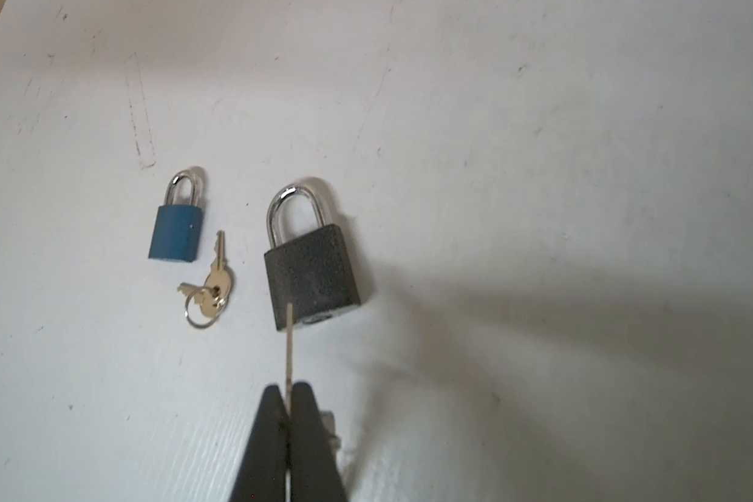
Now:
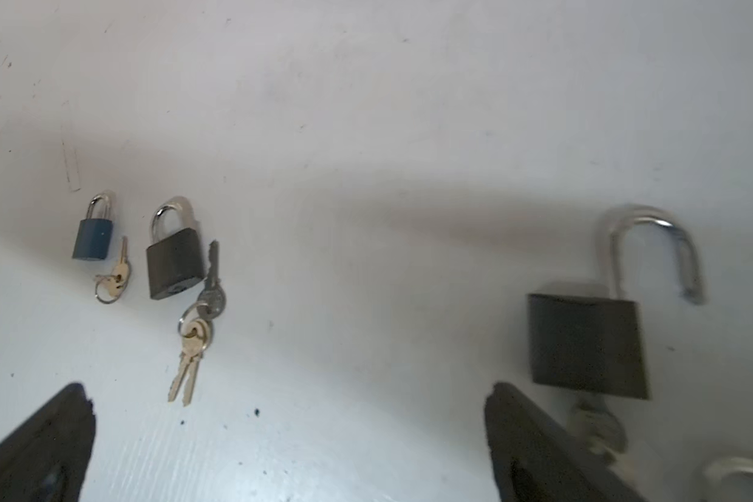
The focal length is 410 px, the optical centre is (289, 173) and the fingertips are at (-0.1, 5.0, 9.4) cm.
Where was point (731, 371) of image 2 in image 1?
out of view
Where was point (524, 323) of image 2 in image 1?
out of view
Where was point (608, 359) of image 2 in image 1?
out of view
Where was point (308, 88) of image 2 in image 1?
[522, 8]
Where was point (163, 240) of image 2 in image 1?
[289, 242]
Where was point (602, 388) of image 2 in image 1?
out of view
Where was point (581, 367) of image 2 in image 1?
out of view
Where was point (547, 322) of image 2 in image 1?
out of view
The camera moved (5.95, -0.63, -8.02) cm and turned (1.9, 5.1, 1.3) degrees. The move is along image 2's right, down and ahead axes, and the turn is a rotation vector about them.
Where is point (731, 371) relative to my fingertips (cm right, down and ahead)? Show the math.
In image 1: out of view, so can't triangulate
Depth: about 12.6 cm
Right of the camera: about 13.6 cm
Down from the camera: about 5.8 cm
From the fingertips = (right, down, depth) - fingertips = (13.6, 5.8, 12.6) - (-0.1, 5.0, 9.4) = (13.7, 0.8, 3.2) cm
Would the fingertips close on that exact spot? no
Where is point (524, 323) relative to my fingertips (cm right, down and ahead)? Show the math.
In image 1: out of view, so can't triangulate
Depth: about 15.4 cm
Right of the camera: about 8.8 cm
Down from the camera: about 5.3 cm
From the fingertips = (right, down, depth) - fingertips = (8.8, 5.3, 15.4) - (-0.1, 5.0, 9.4) = (8.9, 0.3, 6.0) cm
Would the fingertips close on that exact spot? no
